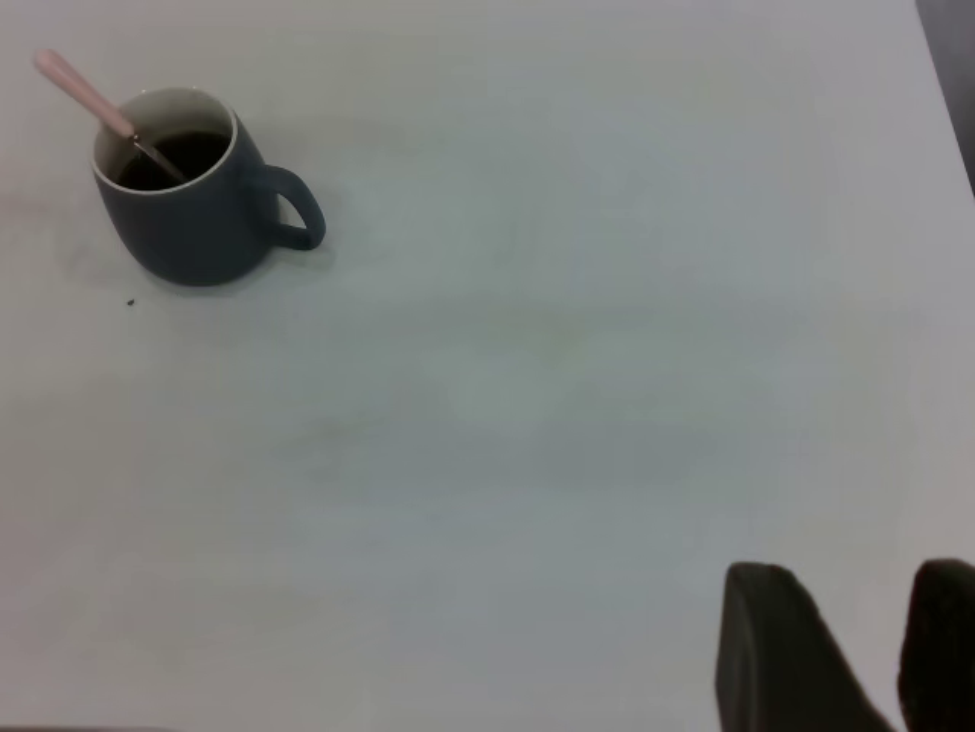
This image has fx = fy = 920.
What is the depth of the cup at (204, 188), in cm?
53.3
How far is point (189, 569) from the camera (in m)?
0.480
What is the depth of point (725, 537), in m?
0.486
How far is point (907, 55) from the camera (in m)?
0.657
